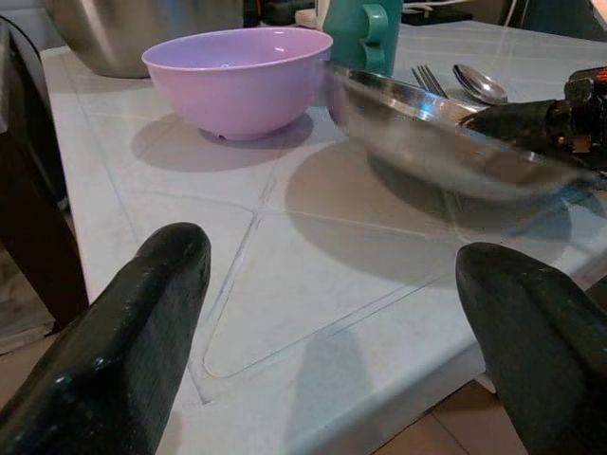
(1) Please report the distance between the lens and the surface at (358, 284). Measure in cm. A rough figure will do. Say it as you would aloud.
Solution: seventeen centimetres
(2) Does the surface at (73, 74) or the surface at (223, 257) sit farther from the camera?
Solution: the surface at (73, 74)
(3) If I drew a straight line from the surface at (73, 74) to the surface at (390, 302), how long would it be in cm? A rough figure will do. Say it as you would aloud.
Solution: fifty-two centimetres
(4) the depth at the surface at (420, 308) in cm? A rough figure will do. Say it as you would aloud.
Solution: sixteen centimetres
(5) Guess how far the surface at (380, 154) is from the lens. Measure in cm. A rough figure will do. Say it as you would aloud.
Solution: nineteen centimetres
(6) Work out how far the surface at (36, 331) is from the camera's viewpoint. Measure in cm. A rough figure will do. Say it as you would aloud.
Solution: seventy-seven centimetres
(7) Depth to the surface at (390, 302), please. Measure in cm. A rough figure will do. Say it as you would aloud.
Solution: sixteen centimetres
